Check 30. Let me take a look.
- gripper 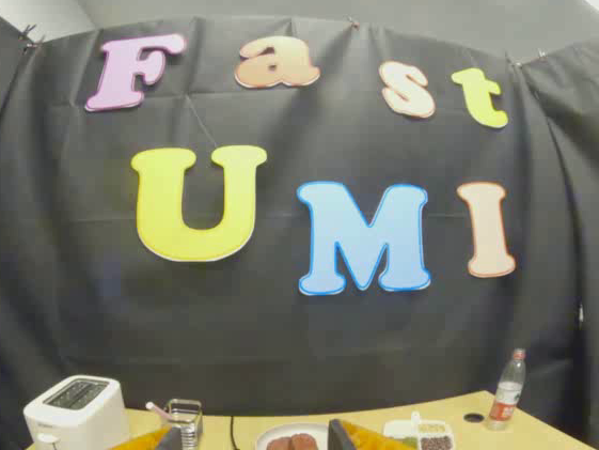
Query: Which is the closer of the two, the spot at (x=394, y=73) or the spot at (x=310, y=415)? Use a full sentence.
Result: Of the spot at (x=394, y=73) and the spot at (x=310, y=415), the lower depth value goes to the spot at (x=310, y=415).
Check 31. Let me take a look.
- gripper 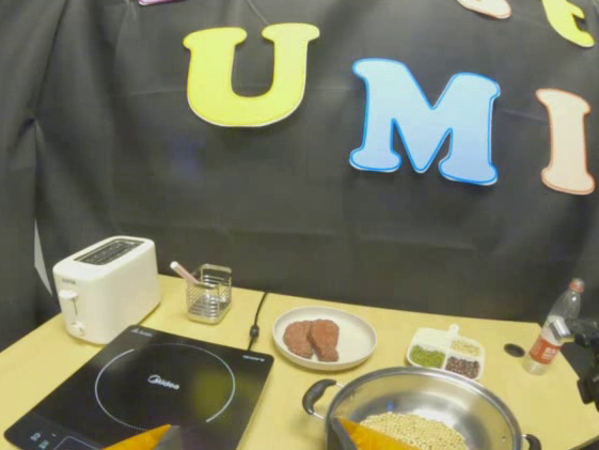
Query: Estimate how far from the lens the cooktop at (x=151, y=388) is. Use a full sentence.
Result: The image puts the cooktop at (x=151, y=388) at a depth of 40.3 cm.
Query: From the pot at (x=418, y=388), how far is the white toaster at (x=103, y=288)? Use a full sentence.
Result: The white toaster at (x=103, y=288) lies at a distance from the pot at (x=418, y=388) of about 57.9 cm.
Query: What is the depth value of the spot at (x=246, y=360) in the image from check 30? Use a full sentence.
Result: Relative to the camera, the spot at (x=246, y=360) in the image from check 30 sits at a depth of 79.7 cm.
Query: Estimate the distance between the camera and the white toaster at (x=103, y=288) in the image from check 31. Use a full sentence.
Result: The white toaster at (x=103, y=288) in the image from check 31 lies at roughly 51.7 cm from the camera.
